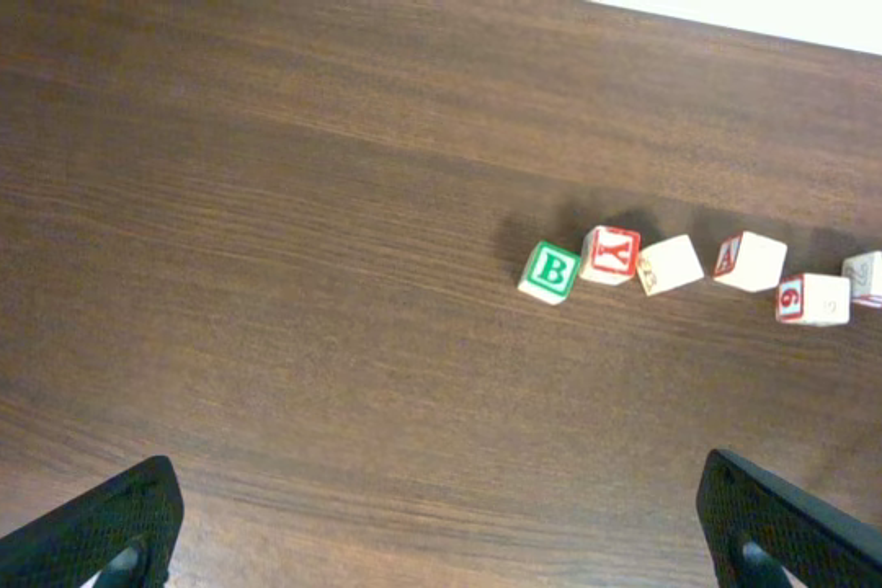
the pale block at pixel [748, 267] lateral position vs fingertips (meters; use signs: + is left)	-0.20
forward distance from the fingertips along the approach axis to the red-lettered cube at pixel [608, 252] (meters)	0.26
fingertip-to-red-lettered cube at pixel [608, 252] lateral offset (meters; positive means left)	-0.11
